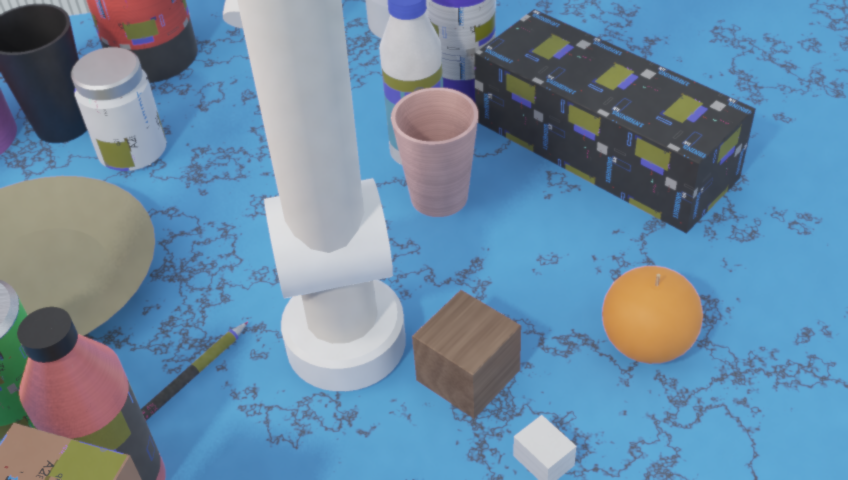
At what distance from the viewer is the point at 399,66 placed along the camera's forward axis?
83.9 centimetres

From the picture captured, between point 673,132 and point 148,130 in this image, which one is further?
point 148,130

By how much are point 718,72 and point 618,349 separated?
0.356 metres

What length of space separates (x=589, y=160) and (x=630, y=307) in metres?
0.186

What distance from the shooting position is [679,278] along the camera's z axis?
29.05 inches

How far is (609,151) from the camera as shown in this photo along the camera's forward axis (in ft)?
2.793

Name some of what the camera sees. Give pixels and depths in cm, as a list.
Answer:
- pen (191, 371): 76.8 cm
- bottle (82, 391): 61.2 cm

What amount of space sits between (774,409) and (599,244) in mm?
189

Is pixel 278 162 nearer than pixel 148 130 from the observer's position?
Yes

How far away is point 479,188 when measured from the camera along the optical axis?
0.894 m

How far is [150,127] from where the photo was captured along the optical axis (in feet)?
2.982

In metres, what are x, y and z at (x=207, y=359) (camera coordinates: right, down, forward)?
(-0.158, 0.087, 0.776)

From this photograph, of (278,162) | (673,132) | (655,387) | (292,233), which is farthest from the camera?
(673,132)

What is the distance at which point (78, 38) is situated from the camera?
1072mm

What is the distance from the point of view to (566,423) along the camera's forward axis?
0.732 m

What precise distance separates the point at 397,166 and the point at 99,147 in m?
0.255

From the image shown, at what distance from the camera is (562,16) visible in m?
1.055

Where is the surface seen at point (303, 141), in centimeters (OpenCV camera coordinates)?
(-6.6, -5.4, 58.2)
